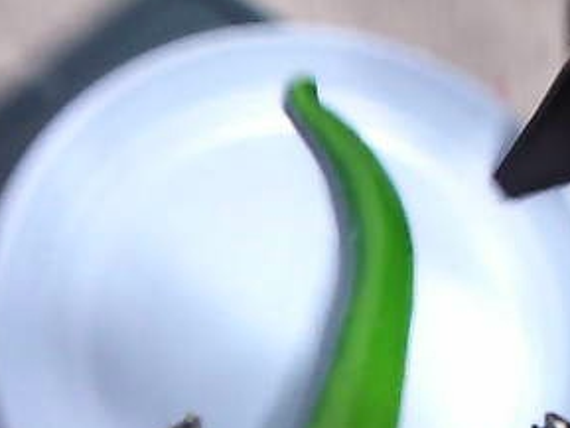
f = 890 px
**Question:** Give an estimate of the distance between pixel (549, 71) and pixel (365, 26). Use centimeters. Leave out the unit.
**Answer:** 10.3

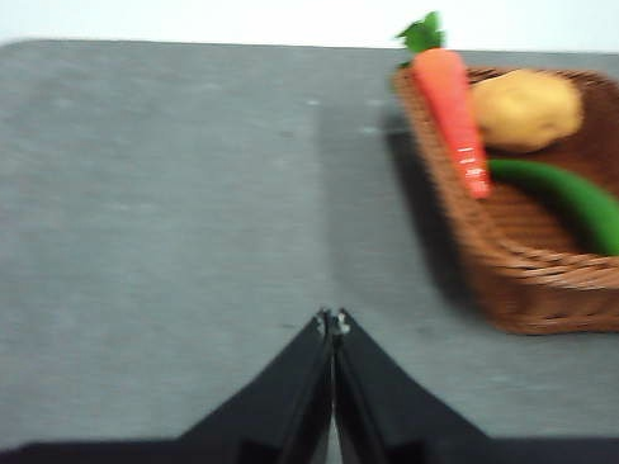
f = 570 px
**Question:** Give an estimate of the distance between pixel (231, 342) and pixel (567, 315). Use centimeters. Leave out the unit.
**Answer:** 16.4

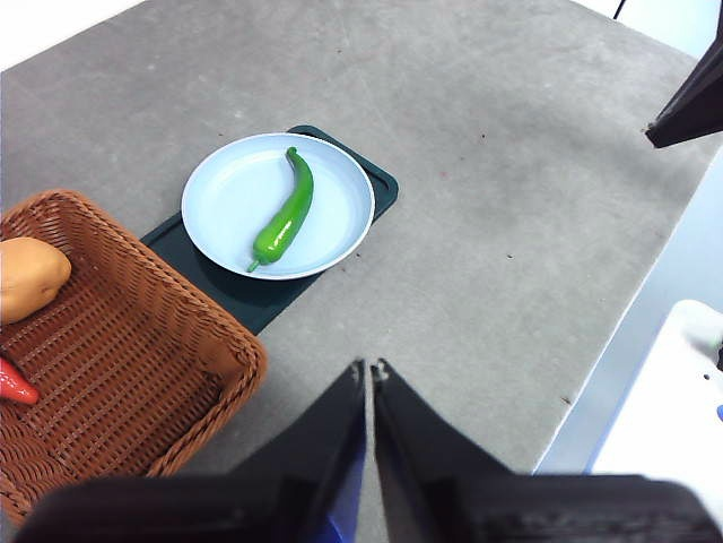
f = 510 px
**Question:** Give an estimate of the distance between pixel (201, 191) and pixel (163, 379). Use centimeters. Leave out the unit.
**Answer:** 21.7

